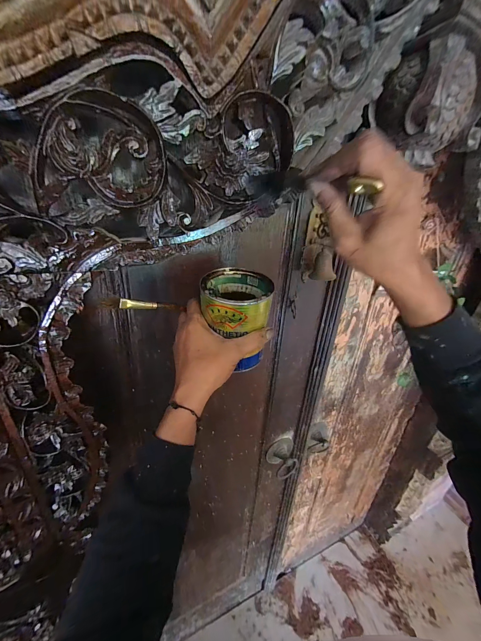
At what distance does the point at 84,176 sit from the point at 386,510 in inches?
66.48

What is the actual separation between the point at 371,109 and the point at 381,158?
33.7 centimetres

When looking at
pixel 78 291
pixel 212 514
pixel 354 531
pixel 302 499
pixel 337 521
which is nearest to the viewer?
pixel 78 291

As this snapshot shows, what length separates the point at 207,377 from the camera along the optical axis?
30.0 cm

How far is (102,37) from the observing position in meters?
0.219

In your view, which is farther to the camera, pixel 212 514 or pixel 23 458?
pixel 212 514

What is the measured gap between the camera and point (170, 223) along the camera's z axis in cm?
30.7

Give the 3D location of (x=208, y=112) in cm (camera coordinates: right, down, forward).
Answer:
(-3.4, -22.3, 27.6)

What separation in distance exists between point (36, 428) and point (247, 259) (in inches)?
16.36

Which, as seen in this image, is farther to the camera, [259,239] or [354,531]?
[354,531]

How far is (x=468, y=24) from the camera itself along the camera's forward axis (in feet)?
1.069

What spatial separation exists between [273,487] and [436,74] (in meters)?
1.030

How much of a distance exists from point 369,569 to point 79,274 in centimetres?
175.2

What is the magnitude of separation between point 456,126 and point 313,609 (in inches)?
66.67

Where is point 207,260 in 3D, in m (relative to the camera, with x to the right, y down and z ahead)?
(-0.058, -0.107, 0.455)

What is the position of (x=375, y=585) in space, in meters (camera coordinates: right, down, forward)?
(0.621, 1.218, 1.184)

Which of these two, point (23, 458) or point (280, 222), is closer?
point (23, 458)

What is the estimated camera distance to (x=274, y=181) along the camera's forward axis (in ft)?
1.088

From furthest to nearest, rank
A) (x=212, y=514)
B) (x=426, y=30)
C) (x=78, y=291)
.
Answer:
1. (x=212, y=514)
2. (x=426, y=30)
3. (x=78, y=291)

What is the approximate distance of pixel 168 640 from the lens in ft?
3.198

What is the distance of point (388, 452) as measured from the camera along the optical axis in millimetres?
1158

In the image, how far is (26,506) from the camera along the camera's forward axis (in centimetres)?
38.5

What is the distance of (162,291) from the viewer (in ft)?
1.475
